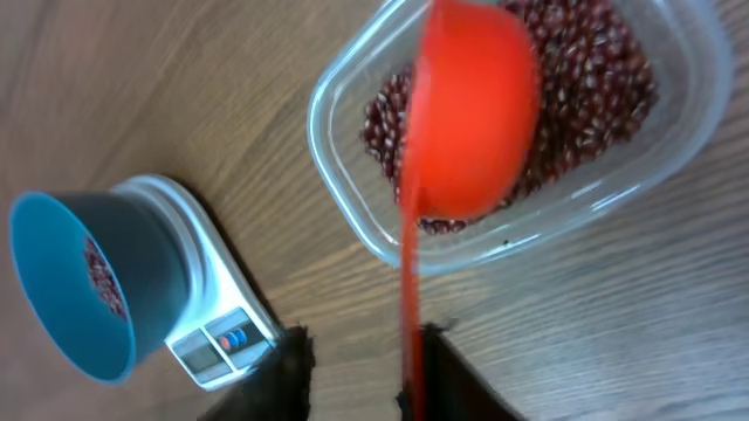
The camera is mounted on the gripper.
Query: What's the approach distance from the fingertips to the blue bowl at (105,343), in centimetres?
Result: 19.6
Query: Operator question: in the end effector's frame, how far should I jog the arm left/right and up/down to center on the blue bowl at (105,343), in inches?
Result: left by 9.9 / down by 7.5
